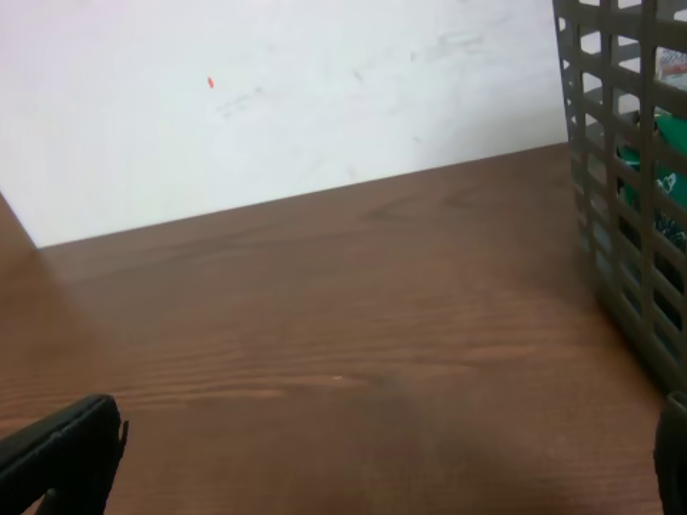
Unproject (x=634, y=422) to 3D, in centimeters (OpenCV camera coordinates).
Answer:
(5.0, 2.9, 7.9)

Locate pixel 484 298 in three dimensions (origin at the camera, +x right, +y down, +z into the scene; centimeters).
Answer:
(11.3, 3.3, 37.3)

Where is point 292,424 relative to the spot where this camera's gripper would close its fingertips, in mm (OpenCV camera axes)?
(-34, 79, 218)

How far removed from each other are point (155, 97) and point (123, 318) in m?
0.28

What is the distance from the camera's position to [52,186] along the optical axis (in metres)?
0.65

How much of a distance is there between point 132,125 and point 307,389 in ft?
1.46

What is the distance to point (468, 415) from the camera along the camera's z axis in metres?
0.29

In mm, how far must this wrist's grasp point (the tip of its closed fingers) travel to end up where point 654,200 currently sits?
188

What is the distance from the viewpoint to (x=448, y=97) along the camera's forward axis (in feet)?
1.83

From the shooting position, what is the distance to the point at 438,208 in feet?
1.69

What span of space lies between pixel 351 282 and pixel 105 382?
23.2 cm

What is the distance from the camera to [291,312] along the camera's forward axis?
42.0 centimetres

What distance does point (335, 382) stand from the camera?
0.34 metres

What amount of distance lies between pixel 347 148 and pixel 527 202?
0.23m

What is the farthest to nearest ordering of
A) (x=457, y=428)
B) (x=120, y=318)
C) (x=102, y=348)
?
1. (x=120, y=318)
2. (x=102, y=348)
3. (x=457, y=428)

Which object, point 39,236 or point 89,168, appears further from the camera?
point 39,236

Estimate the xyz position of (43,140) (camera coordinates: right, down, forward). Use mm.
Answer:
(-398, -155, 613)

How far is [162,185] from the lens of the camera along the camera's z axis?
2.095ft

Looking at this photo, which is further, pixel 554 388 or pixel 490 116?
pixel 490 116

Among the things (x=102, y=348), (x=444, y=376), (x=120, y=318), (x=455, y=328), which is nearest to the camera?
(x=444, y=376)

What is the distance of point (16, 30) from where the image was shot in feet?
1.78

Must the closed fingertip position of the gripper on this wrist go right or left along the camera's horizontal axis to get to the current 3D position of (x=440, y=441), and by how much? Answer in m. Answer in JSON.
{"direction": "right", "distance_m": 0.059}

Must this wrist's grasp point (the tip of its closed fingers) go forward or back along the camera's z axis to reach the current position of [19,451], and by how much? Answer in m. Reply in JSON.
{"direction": "back", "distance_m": 0.027}

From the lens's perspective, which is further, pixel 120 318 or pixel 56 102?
pixel 56 102

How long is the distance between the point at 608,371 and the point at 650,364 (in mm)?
23

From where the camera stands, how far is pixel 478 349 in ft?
1.08

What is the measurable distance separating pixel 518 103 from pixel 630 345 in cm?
35.2
